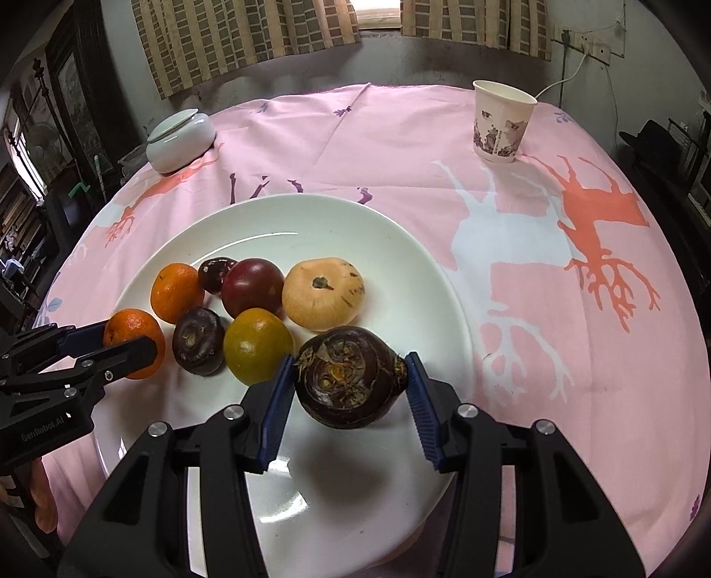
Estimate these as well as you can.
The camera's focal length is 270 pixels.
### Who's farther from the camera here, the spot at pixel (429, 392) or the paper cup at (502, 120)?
The farther one is the paper cup at (502, 120).

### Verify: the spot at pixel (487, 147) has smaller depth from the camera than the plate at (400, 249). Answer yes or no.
No

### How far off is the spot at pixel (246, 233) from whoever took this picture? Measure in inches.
Maybe 8.0 inches.

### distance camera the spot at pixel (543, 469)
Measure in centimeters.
Around 4.6 centimeters.

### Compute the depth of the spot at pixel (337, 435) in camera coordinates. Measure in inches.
Close to 4.9 inches.

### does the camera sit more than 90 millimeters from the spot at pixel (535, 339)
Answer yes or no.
Yes

